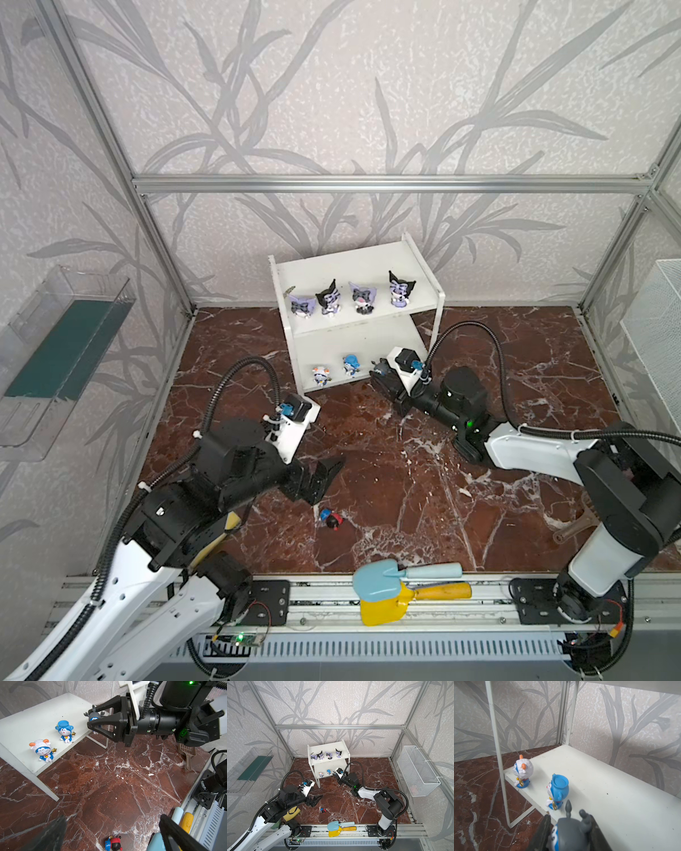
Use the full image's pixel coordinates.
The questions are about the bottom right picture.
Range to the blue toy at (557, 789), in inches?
5.5

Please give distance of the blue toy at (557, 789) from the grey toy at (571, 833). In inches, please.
2.6

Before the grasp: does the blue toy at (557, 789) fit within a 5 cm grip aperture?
Yes.

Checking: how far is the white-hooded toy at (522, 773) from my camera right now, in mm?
163

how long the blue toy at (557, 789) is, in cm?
4.8

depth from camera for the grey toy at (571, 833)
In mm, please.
76

